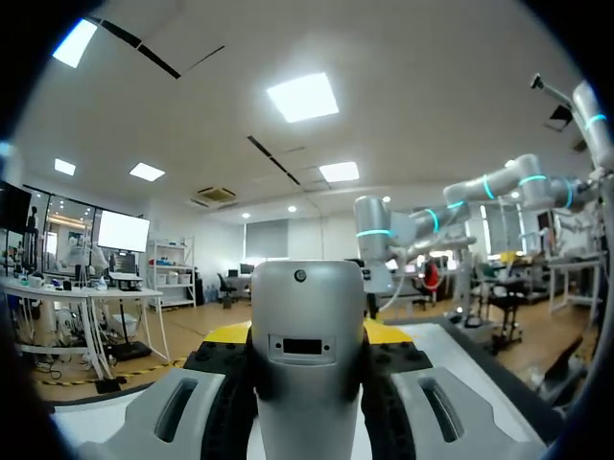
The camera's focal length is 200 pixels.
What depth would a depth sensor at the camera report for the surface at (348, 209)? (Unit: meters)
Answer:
5.26 m
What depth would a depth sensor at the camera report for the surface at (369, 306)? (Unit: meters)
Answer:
0.60 m
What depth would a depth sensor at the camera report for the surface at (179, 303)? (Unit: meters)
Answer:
3.77 m
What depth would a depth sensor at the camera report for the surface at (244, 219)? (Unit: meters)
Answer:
5.75 m
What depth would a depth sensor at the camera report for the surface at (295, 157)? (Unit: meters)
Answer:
2.97 m
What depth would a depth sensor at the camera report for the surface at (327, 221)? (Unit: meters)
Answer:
5.55 m
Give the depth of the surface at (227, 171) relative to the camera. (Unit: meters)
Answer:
3.16 m
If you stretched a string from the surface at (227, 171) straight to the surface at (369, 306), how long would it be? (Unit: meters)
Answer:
3.32 m
